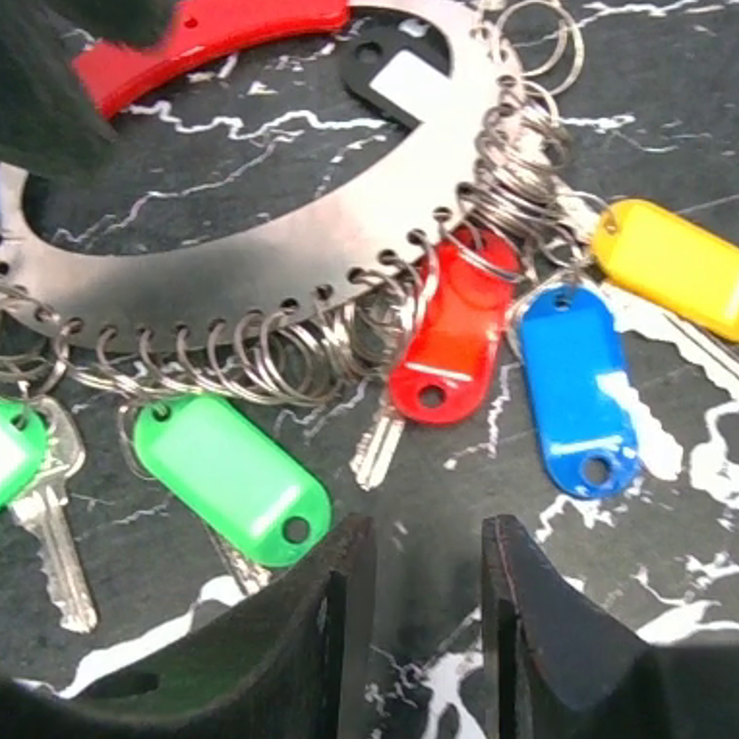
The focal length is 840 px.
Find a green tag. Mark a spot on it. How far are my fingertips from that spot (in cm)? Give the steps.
Where the fingertips would meet: pixel (423, 531), depth ≈ 14.9 cm
Green tag: pixel (207, 451), depth ≈ 18.0 cm
Ahead = object depth − fingertip depth = 18.0 − 14.9 = 3.1 cm
Right of the fingertips ≈ -4.8 cm
Down from the fingertips ≈ -1.3 cm
Straight-line distance = √(ahead² + right² + down²) = √(3.1² + (-4.8)² + (-1.3)²) = 5.9 cm
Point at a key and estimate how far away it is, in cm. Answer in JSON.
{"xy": [41, 502], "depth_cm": 18.2}
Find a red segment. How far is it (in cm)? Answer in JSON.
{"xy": [275, 6], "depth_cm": 20.6}
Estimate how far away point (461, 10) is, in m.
0.209
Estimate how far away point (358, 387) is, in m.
0.191
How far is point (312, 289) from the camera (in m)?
0.187
